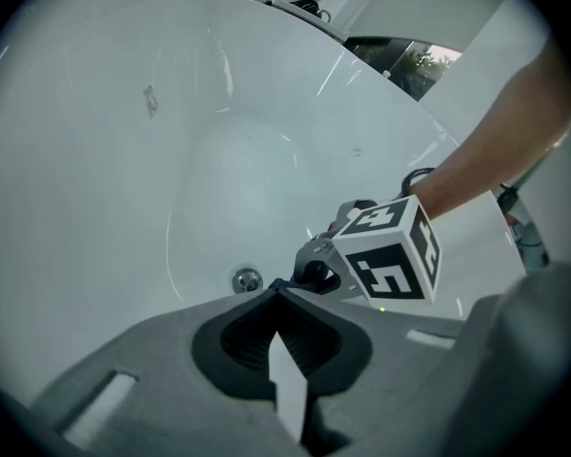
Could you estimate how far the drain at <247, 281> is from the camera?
It's 30.7 centimetres away.
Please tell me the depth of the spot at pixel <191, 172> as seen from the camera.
I'd say 35.3 centimetres.
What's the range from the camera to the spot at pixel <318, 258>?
18.1 centimetres.
